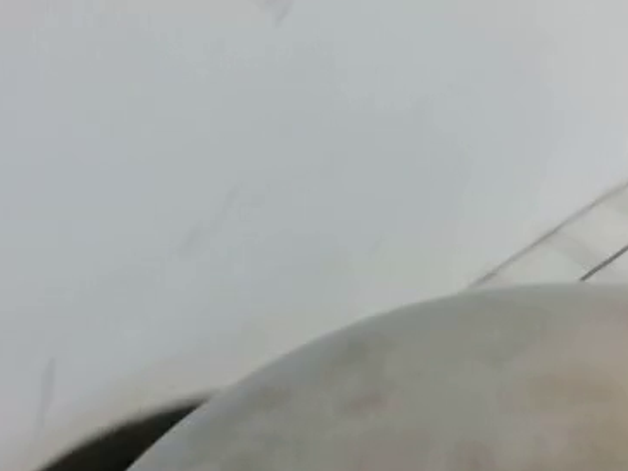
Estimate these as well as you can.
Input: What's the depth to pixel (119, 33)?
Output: Somewhere near 35.5 cm.
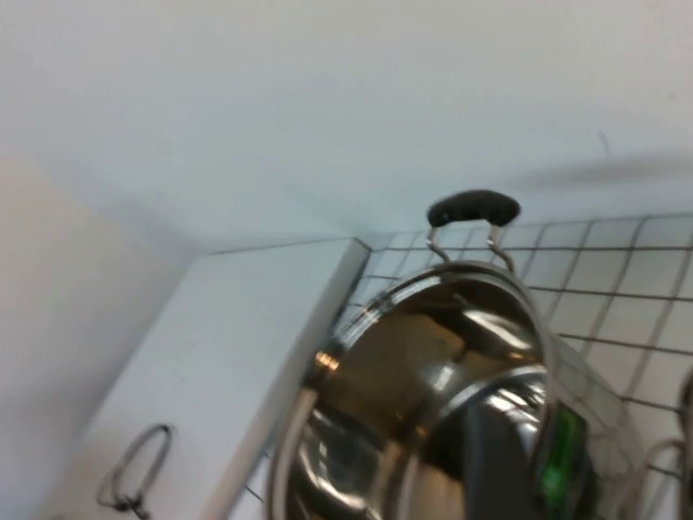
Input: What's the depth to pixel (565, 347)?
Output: Somewhere near 39.2 cm.
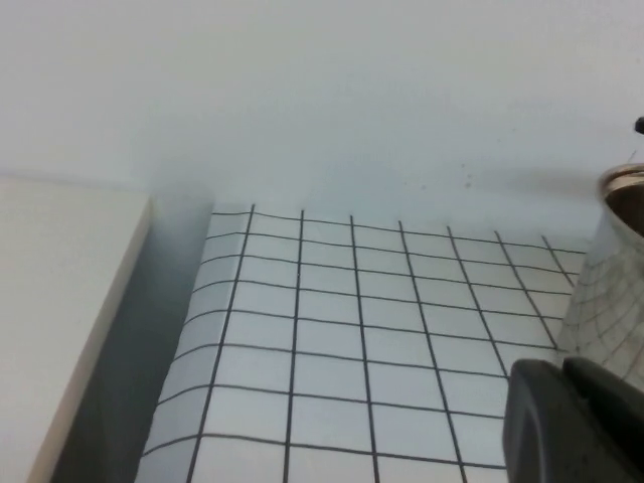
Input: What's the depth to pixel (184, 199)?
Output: Somewhere near 64.6 cm.
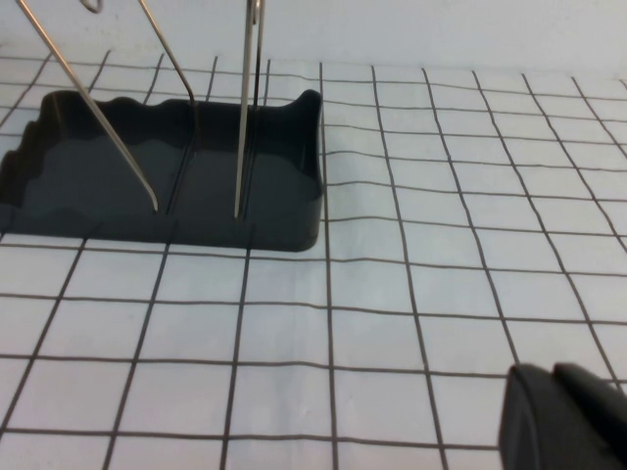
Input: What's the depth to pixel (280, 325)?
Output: Somewhere near 33.1 cm.
